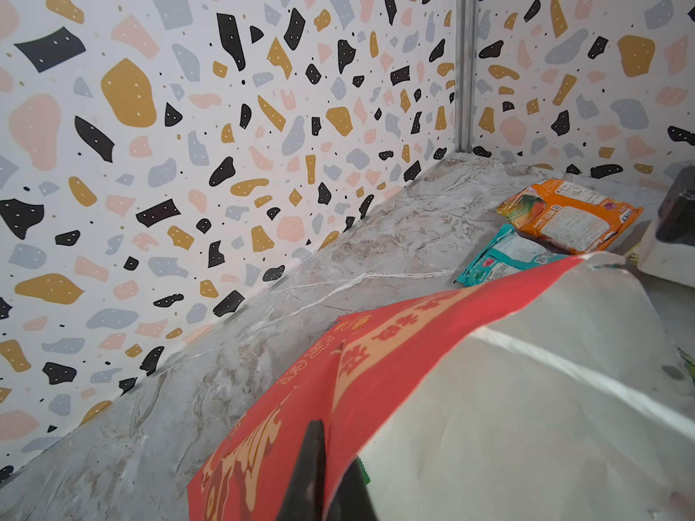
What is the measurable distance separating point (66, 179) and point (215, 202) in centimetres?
16.9

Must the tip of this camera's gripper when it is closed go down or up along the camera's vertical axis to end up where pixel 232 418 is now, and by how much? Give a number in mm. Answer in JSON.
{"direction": "down", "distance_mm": 140}

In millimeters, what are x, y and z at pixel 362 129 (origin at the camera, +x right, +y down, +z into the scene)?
(25, -230, 561)

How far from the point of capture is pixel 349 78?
506mm

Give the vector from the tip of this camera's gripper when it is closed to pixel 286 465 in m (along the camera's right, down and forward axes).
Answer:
(-0.017, 0.017, 0.010)

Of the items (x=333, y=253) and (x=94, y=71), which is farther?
(x=333, y=253)

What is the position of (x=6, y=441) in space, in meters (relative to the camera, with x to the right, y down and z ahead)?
(-0.475, 0.235, 0.368)

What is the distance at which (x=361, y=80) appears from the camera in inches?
20.49

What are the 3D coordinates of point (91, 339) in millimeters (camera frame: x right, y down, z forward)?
(-369, 107, 394)

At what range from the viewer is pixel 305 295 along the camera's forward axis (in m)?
0.496

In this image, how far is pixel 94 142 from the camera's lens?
32.6 cm

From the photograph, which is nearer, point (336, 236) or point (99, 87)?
point (99, 87)

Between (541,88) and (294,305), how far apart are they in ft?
1.972

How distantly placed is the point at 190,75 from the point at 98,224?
0.211 metres

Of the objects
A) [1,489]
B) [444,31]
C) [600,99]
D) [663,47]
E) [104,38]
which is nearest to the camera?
[104,38]

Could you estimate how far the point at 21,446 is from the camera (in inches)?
15.03

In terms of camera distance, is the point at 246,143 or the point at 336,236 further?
the point at 336,236

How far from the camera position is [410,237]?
0.545 m

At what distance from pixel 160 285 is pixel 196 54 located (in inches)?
11.87

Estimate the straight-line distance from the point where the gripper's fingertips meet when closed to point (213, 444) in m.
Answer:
0.341

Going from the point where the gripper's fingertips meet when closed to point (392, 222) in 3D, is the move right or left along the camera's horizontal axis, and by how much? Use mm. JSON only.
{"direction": "right", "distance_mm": 93}

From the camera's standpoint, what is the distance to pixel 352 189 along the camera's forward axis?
60.4cm

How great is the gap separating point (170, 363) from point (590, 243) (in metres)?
0.645

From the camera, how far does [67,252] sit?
0.344m

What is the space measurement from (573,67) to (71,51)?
2.381 feet

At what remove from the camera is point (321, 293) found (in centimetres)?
49.1

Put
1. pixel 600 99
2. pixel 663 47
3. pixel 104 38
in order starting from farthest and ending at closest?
pixel 600 99 → pixel 663 47 → pixel 104 38
